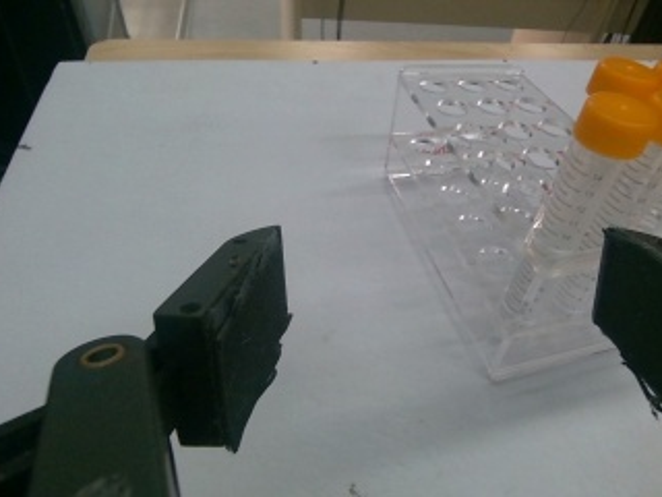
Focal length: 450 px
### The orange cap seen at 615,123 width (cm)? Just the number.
2.0

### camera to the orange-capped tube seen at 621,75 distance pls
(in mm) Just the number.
148

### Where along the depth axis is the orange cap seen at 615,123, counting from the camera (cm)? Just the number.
12.3

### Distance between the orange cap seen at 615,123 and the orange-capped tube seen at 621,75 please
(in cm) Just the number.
3.7

